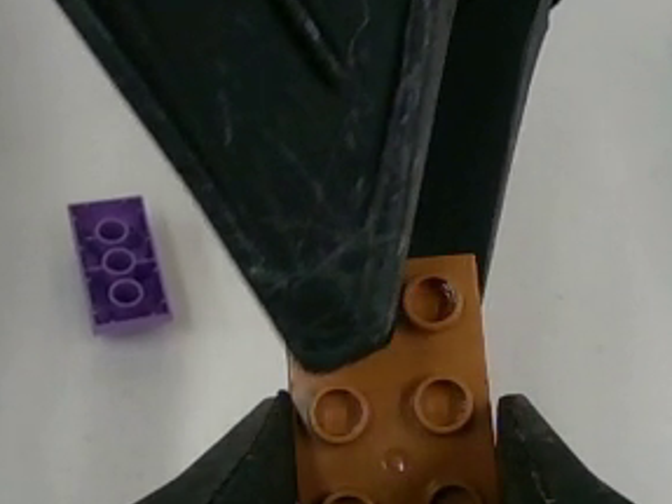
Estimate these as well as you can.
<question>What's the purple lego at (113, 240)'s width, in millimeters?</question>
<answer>30</answer>
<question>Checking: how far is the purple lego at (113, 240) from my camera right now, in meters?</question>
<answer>0.388</answer>
